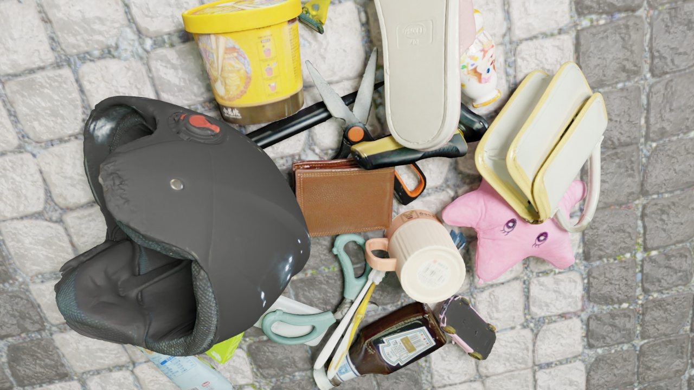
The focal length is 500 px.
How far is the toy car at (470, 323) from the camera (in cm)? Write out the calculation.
Edge pixels: (443, 302), (490, 351)
Real size ≈ 9.6 cm
Apparent size = √((490 - 443)² + (351 - 302)²) = 68 px
Depth = focal length × real size / apparent size = 500 × 9.6 / 68 = 70.6 cm
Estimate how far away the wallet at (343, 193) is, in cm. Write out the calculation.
Edge pixels: (294, 194), (393, 194)
Real size ≈ 11.9 cm
Apparent size = 393 - 294 = 99 px
Depth = focal length × real size / apparent size = 500 × 11.9 / 99 = 60.1 cm
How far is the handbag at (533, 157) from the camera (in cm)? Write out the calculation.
Edge pixels: (569, 61), (570, 232)
Real size ≈ 20.0 cm
Apparent size = √((570 - 569)² + (232 - 61)²) = 171 px
Depth = focal length × real size / apparent size = 500 × 20.0 / 171 = 58.5 cm
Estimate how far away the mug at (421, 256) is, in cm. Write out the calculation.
Edge pixels: (392, 219), (455, 293)
Real size ≈ 12.3 cm
Apparent size = √((455 - 392)² + (293 - 219)²) = 97 px
Depth = focal length × real size / apparent size = 500 × 12.3 / 97 = 63.4 cm
